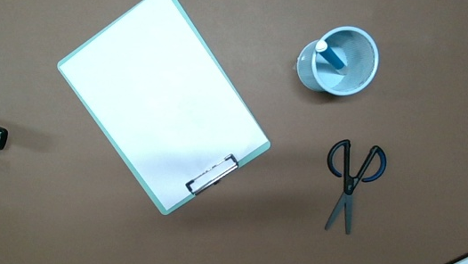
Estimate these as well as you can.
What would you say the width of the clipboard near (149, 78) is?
0.221 metres
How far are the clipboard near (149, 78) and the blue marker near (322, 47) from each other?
0.273 metres
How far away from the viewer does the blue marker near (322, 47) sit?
0.438 metres
